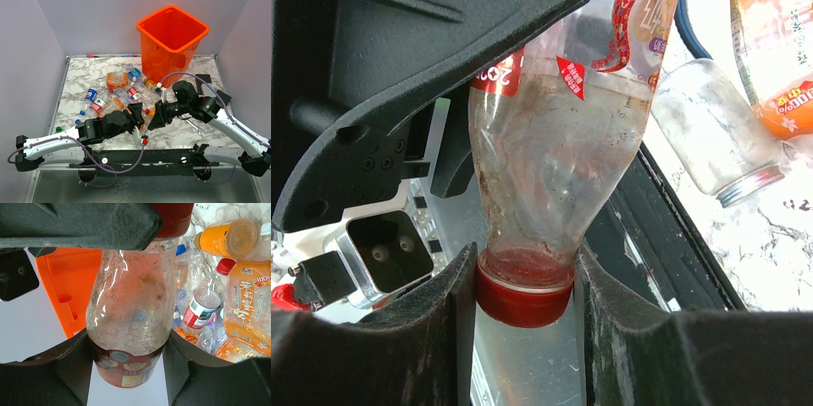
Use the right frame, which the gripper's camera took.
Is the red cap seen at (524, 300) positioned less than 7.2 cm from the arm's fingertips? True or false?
true

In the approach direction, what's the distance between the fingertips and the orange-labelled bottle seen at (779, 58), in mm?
160 mm or so.

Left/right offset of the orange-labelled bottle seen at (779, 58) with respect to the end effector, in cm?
About 18.3 cm right, I think.

